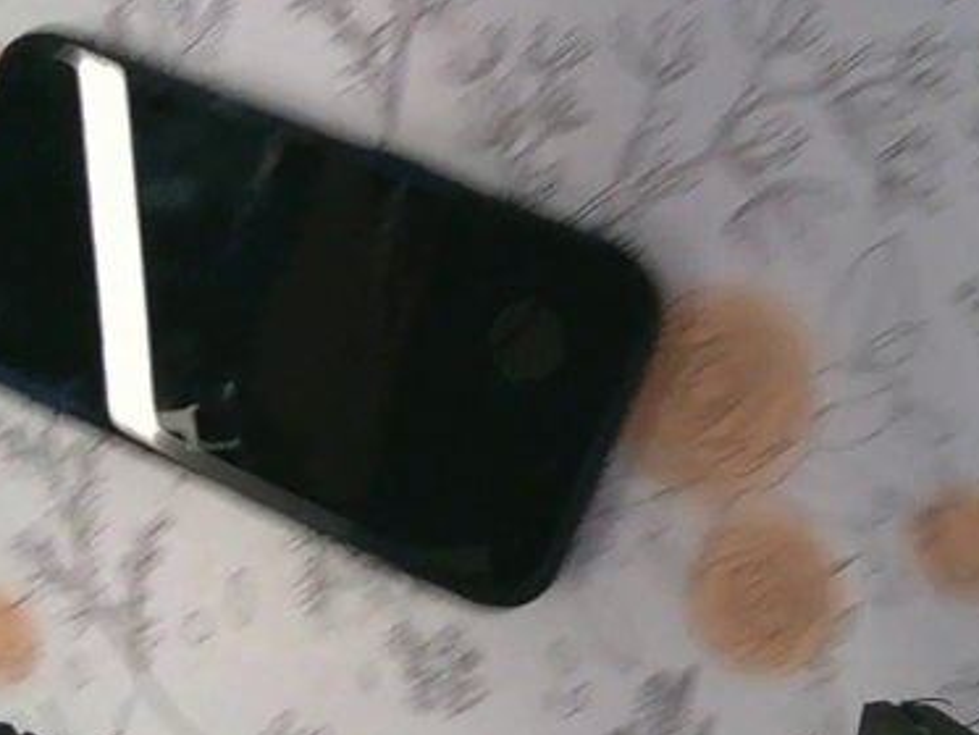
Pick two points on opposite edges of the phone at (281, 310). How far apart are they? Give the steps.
Real span ≈ 7.3 cm
Opposite edges: (215, 478), (349, 141)
Span in pixels = sqrt((349 - 215)^2 + (478 - 141)^2) = 363 px
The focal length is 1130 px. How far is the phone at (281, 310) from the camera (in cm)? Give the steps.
Depth = focal length * real span / span in pixels = 1130 * 7.3 / 363 = 22.7 cm
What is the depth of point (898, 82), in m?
0.211
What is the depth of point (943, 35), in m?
0.209
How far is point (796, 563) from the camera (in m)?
0.213
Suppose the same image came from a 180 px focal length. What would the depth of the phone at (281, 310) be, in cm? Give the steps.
Depth = focal length * real span / span in pixels = 180 * 7.3 / 363 = 3.6 cm
